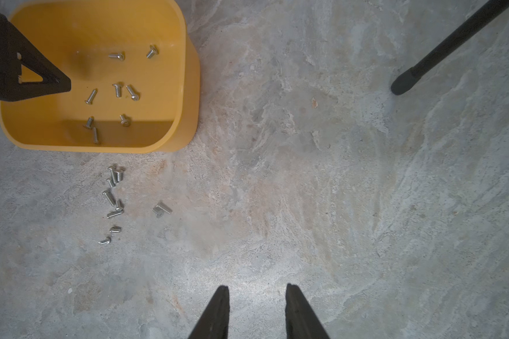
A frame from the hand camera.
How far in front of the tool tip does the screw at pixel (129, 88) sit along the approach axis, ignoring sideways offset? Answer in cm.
Close to 24.0 centimeters.
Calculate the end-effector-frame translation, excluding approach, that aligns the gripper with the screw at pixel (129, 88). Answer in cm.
Move 18.4 centimeters left and 7.7 centimeters up.
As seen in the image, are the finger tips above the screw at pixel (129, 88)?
No.
